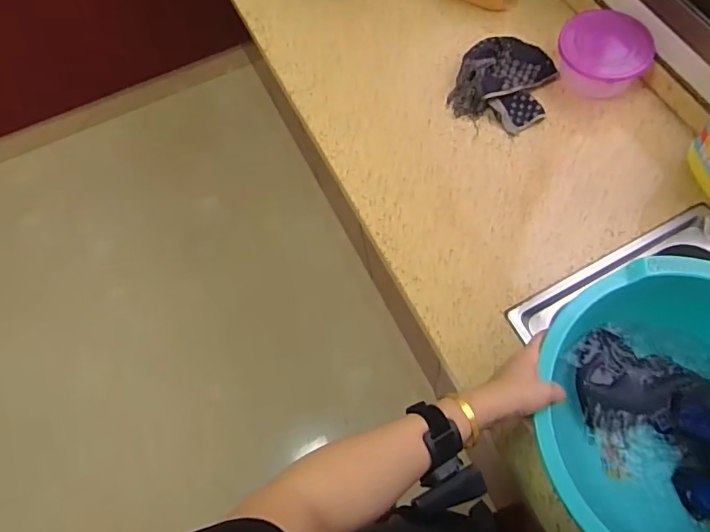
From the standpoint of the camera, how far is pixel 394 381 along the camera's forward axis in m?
1.474

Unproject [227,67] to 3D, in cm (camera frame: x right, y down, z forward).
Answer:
(-47.3, -76.2, 196.5)

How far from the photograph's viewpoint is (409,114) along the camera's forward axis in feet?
2.960

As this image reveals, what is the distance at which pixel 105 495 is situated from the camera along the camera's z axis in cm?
161.6

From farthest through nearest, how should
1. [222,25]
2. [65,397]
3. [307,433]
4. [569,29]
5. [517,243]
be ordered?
[222,25], [65,397], [307,433], [569,29], [517,243]

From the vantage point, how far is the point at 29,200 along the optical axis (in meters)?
1.897

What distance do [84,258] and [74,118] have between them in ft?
1.752

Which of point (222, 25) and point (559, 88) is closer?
point (559, 88)

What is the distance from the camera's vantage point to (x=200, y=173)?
6.509ft

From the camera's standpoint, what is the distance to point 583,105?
0.874 meters

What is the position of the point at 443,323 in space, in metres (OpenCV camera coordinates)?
(0.135, 0.086, 0.735)

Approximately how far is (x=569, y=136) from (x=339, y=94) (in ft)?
1.401

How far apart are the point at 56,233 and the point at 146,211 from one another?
0.295 meters

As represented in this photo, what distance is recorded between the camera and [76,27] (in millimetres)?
1797

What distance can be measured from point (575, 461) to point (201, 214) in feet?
5.413

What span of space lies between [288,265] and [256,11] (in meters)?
0.947

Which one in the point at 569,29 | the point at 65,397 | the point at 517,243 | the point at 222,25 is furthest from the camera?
the point at 222,25

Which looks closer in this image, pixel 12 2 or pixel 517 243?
pixel 517 243

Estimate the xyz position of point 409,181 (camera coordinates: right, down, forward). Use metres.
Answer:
(0.098, -0.145, 0.845)

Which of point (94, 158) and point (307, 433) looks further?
point (94, 158)

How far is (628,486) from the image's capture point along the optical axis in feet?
1.981

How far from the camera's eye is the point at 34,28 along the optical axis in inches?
68.64

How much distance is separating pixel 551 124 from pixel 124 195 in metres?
1.625
